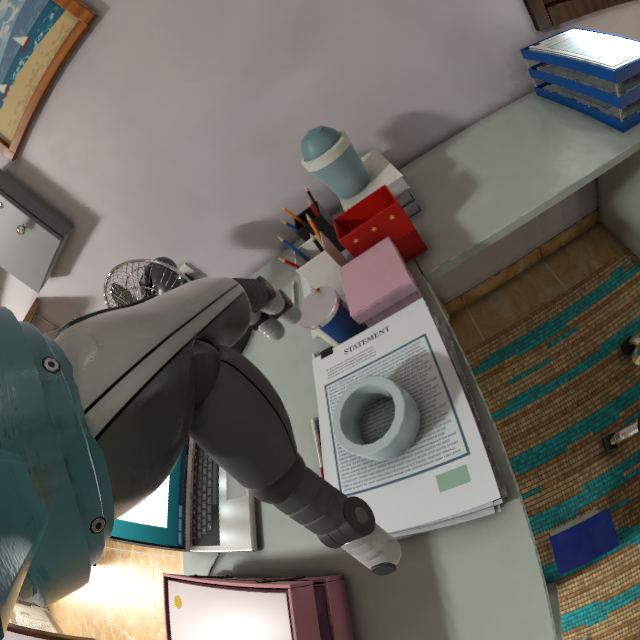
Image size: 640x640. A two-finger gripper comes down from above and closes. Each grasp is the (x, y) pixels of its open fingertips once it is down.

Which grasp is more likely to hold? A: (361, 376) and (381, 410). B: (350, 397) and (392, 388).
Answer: A

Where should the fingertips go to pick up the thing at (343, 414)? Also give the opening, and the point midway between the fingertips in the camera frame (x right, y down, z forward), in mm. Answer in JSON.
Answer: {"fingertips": [[388, 403], [401, 379]], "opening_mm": 35, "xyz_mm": [94, 90, 386]}

